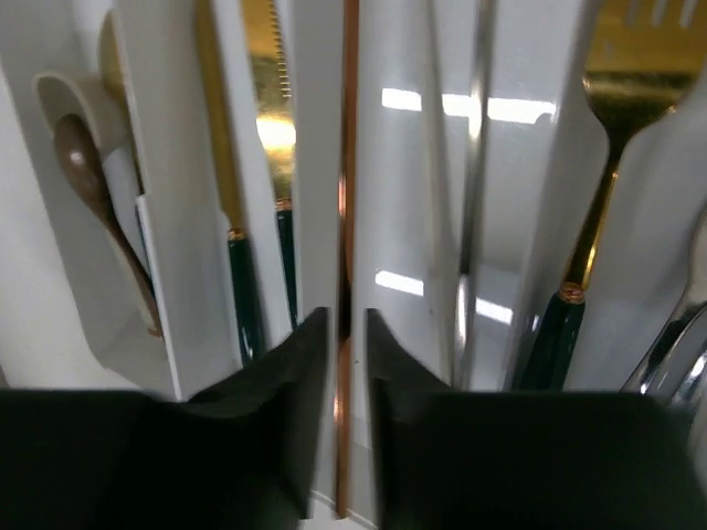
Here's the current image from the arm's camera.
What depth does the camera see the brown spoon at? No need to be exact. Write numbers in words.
Two hundred twenty-one millimetres

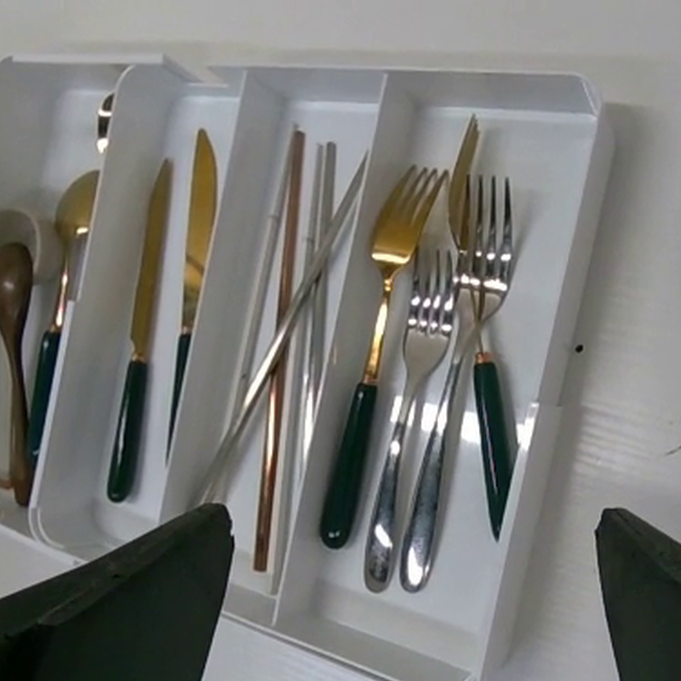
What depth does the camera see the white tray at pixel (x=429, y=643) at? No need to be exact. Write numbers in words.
Three hundred thirty-eight millimetres

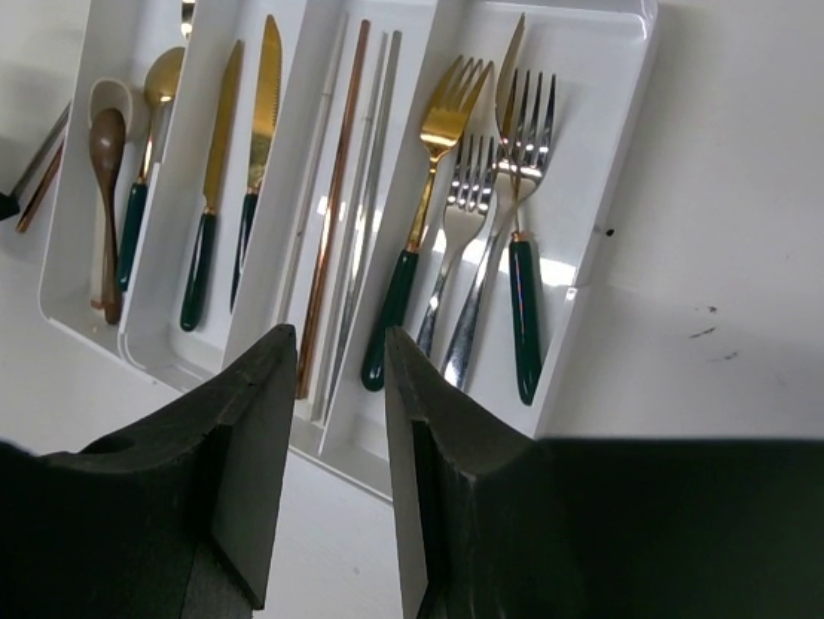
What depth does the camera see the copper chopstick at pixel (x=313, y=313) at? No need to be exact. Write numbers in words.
Three hundred fifty-five millimetres

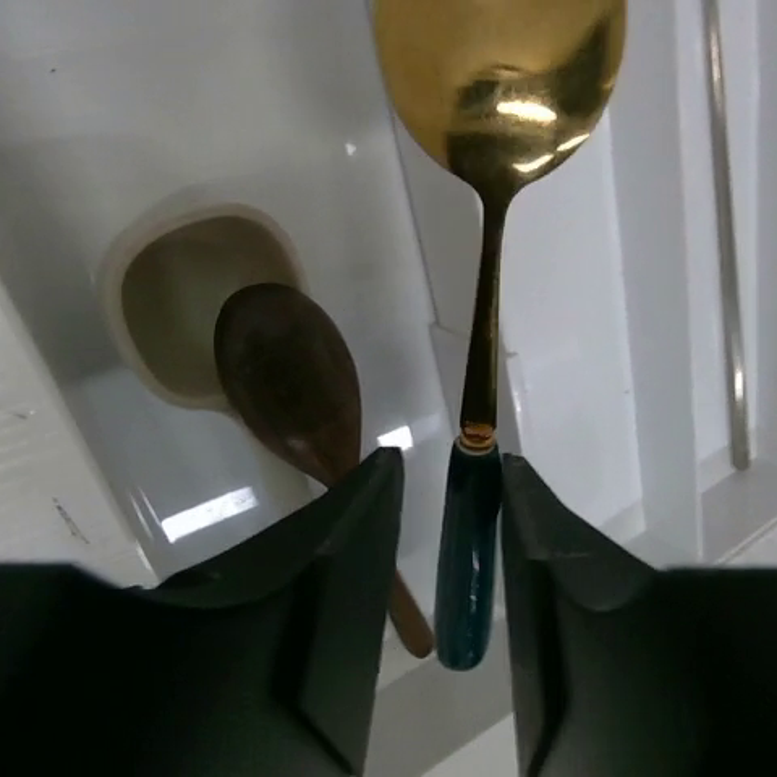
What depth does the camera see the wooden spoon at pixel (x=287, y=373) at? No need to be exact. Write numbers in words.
One hundred forty-four millimetres

